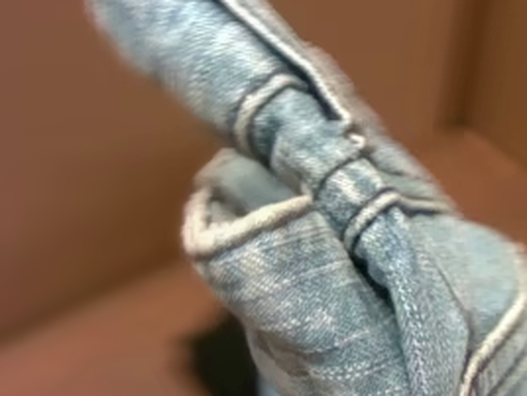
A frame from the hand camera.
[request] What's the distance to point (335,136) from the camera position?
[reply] about 3.5 inches
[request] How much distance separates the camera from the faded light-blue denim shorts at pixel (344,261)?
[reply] about 3.4 inches
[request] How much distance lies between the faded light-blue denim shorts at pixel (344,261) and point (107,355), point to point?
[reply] about 17.1 inches
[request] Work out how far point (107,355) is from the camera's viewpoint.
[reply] about 19.3 inches
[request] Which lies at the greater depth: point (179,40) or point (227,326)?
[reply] point (227,326)
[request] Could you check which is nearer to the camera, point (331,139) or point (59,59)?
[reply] point (331,139)
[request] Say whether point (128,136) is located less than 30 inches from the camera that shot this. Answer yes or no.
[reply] yes
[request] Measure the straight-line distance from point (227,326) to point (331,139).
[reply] about 15.2 inches
